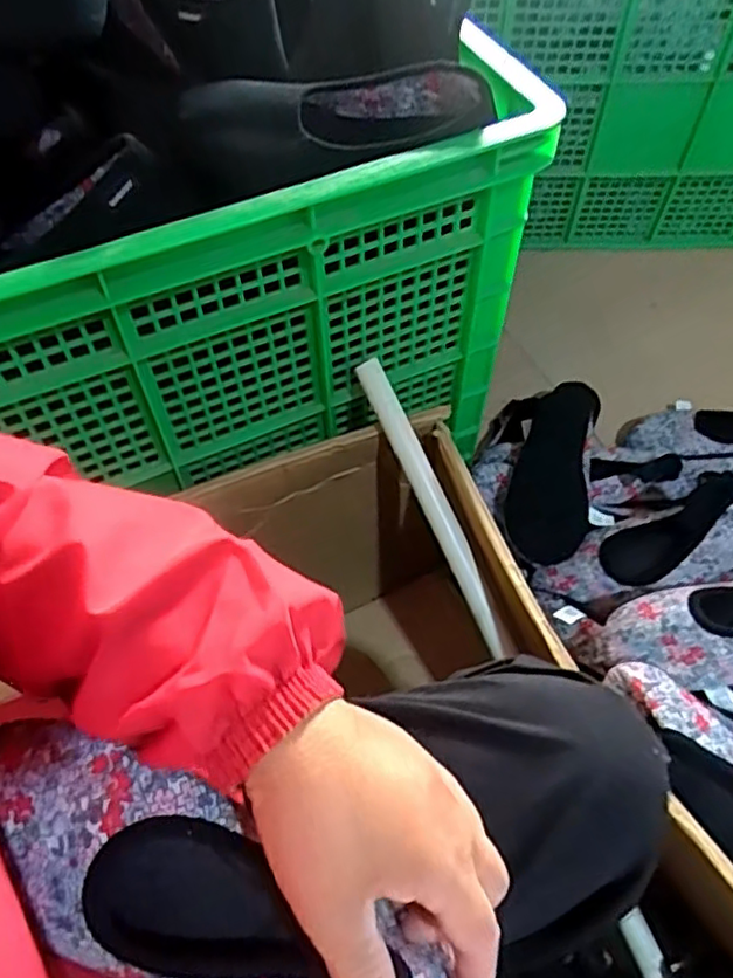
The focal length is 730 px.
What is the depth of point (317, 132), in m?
0.509
